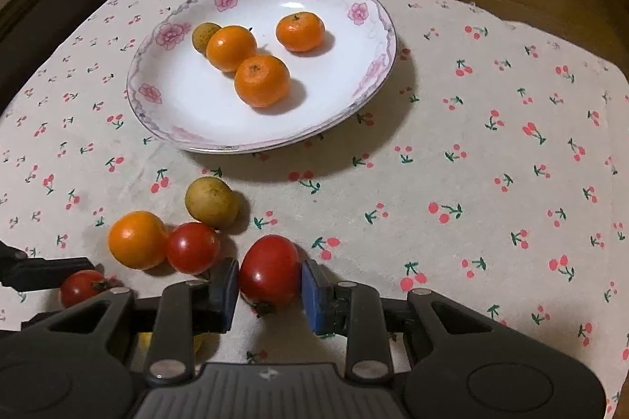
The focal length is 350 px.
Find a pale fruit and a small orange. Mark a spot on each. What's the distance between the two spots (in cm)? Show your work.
Pale fruit: at (212, 202), depth ≈ 18.0 cm
Small orange: at (263, 77), depth ≈ 19.9 cm
Offset across the image ≈ 7.8 cm
Depth offset = 19.9 - 18.0 = 1.9 cm
Distance = √(offset across the image² + depth offset²) = √(7.8² + 1.9²) = 8.0 cm
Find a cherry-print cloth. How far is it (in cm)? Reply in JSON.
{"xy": [482, 181], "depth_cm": 17.3}
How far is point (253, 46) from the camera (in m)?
0.225
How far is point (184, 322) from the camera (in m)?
0.076
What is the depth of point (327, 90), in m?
0.217
